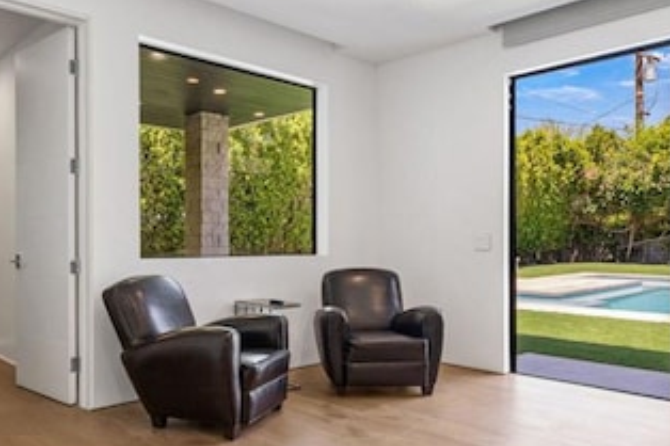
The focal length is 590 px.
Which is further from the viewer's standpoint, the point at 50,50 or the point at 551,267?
the point at 551,267

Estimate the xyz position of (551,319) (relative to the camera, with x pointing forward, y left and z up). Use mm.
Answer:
(6369, -2285, -1034)

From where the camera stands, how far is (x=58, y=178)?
12.5 feet

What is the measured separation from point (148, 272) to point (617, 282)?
4.16 m

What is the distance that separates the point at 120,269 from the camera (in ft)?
12.4

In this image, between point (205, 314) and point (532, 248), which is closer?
point (205, 314)

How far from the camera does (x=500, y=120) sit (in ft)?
16.0

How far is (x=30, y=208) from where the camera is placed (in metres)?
4.09

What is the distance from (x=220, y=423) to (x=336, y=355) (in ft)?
3.83

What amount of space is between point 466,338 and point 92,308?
120 inches

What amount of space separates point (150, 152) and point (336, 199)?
6.00 ft

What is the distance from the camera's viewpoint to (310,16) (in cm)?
454

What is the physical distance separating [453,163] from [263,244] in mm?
1789

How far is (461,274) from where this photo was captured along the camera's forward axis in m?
5.09

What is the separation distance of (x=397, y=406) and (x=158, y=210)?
2169mm

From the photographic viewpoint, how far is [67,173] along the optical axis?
3747mm

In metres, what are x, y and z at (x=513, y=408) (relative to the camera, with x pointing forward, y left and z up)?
(3.85, -1.15, -1.21)

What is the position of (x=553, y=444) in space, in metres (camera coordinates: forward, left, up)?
(3.18, -1.16, -1.19)

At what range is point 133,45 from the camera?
3888mm

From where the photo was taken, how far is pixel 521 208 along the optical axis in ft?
16.4
